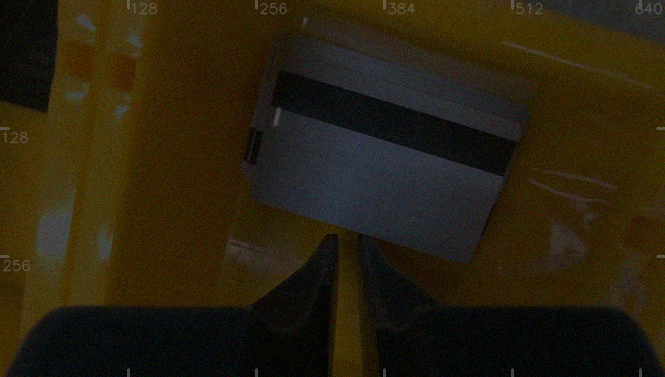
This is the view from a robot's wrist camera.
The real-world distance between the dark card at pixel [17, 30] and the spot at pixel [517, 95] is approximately 18.5 centimetres.
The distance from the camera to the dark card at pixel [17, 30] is 15.3 centimetres.
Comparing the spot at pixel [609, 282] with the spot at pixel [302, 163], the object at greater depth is the spot at pixel [302, 163].
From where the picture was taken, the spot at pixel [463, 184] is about 13.3 centimetres away.
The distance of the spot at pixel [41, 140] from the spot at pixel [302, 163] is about 11.4 centimetres.
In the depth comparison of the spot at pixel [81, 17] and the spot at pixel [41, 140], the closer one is the spot at pixel [81, 17].
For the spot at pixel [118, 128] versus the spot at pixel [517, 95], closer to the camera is the spot at pixel [118, 128].
